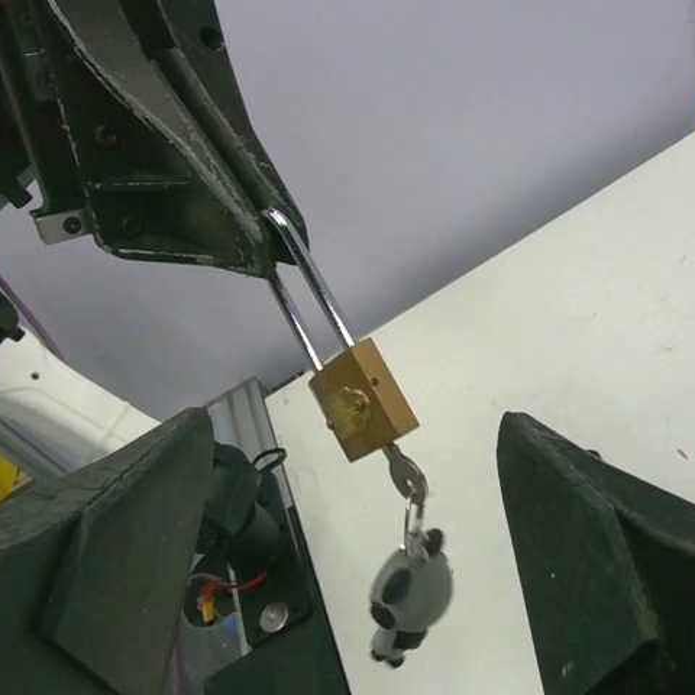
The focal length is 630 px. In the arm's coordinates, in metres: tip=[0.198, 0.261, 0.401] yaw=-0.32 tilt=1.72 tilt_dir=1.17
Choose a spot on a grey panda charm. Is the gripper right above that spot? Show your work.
Grey panda charm: pixel (410, 590)
Spot straight below the gripper: (377, 456)
Error right in the image ~ -0.013 m (measured in the arm's xy plane; from this camera angle, the point appears right of the landing spot)
Error up in the image ~ -0.009 m
Image right, in the arm's axes = (cos(yaw), sin(yaw)) = (cos(-0.32), sin(-0.32)) = (0.949, -0.315)
Image up, in the arm's axes = (-sin(yaw), cos(yaw)) = (0.315, 0.949)
Move = error right * image right + error up * image up = -0.013 * (0.949, -0.315) + (-0.009) * (0.315, 0.949) = (-0.015, -0.004) m
Target = tip + move = (0.198, 0.261) + (-0.015, -0.004) = (0.183, 0.257) m
Distance to move = sqrt((-0.015)**2 + (-0.004)**2) = 0.016 m
Lined up (within 0.02 m)? 0.016 < 0.02, so yes
